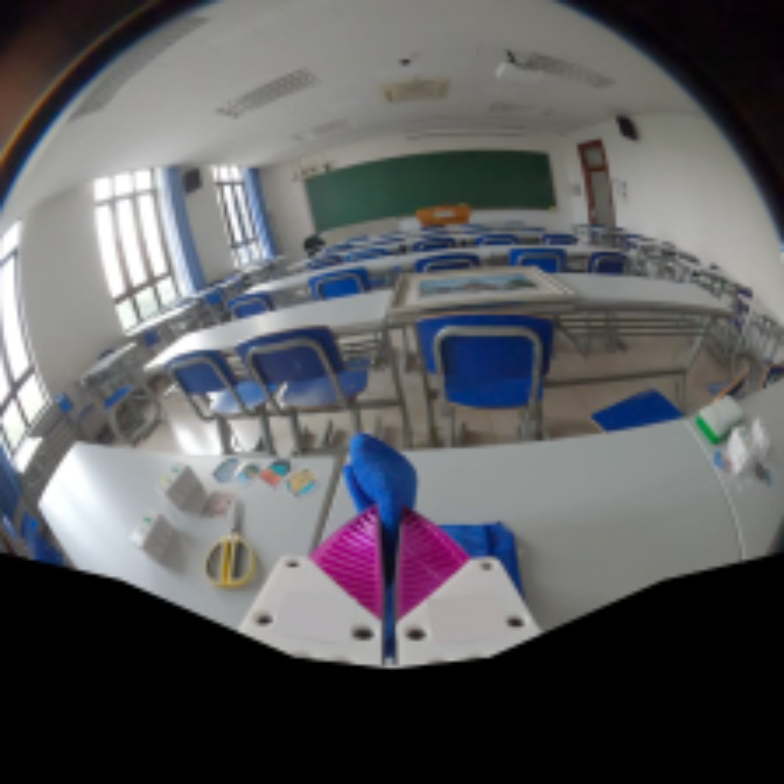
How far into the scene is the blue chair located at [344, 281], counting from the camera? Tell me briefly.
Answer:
Looks like 1821 mm.
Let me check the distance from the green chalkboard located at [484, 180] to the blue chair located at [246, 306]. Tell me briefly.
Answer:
My estimate is 6089 mm.
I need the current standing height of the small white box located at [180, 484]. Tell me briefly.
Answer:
It's 45 mm tall.
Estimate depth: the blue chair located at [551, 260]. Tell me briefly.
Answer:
1584 mm.
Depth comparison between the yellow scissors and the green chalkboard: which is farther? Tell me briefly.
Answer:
the green chalkboard
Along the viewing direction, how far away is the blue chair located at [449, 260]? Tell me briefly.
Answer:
The blue chair located at [449, 260] sits about 1586 mm away.
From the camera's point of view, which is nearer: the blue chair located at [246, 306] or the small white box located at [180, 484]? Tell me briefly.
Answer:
That would be the small white box.
